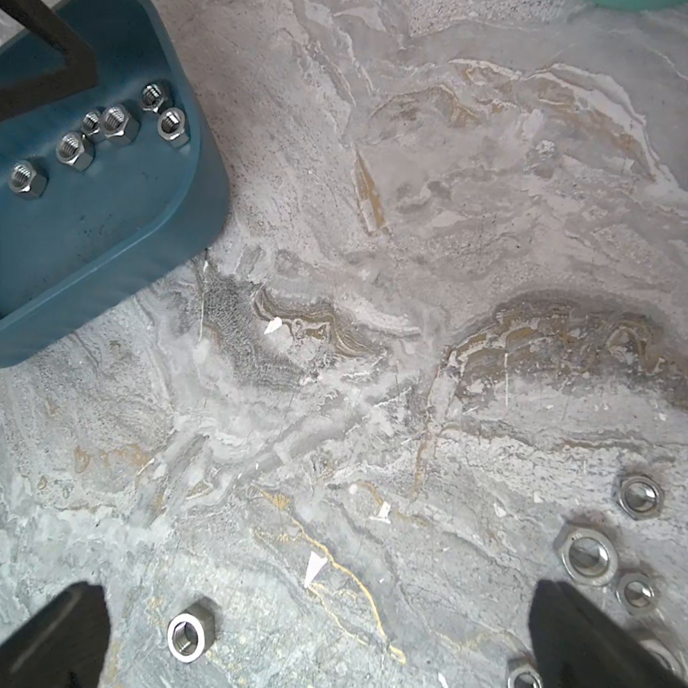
Question: To come in line with the gripper, should the loose nuts at 586,555 be moved right or left in this photo? Format: JSON
Answer: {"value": "left"}

Question: Which horizontal direction in the frame leads the loose nuts at 586,555 to the lone nut at 191,635? Format: JSON
Answer: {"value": "left"}

